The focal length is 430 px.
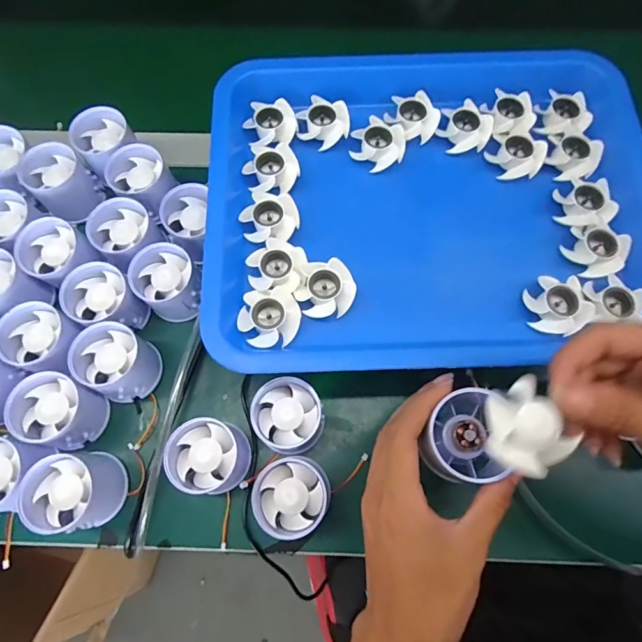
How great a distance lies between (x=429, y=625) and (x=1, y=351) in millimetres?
351

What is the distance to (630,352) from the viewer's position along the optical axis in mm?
206

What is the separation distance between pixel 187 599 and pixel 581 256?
1046mm

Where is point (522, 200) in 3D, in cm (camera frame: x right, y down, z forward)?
(16.4, -9.8, 34.7)

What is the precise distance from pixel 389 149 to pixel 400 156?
1.3 centimetres

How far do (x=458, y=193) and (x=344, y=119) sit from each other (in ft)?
0.368

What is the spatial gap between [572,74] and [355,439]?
350 millimetres

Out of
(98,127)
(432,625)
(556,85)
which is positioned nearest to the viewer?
(432,625)

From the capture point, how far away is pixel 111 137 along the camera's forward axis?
40.5cm

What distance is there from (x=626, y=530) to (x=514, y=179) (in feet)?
1.065

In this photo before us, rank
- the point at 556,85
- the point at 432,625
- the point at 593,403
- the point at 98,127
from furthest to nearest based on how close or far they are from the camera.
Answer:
the point at 98,127, the point at 556,85, the point at 432,625, the point at 593,403

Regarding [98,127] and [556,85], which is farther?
[98,127]

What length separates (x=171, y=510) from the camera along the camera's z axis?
1.104 feet

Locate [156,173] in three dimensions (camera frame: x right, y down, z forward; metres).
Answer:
(-0.149, -0.133, 0.387)

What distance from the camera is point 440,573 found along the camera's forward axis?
0.229 meters

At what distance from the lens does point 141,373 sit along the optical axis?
35.3 cm

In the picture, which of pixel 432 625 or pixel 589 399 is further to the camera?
pixel 432 625

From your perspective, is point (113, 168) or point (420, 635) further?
point (113, 168)

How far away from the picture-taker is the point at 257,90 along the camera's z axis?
354mm

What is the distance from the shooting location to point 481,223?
0.352 metres

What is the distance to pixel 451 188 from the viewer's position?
0.358 metres

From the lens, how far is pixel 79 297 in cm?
35.2

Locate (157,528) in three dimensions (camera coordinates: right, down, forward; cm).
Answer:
(-12.8, 16.2, 33.4)
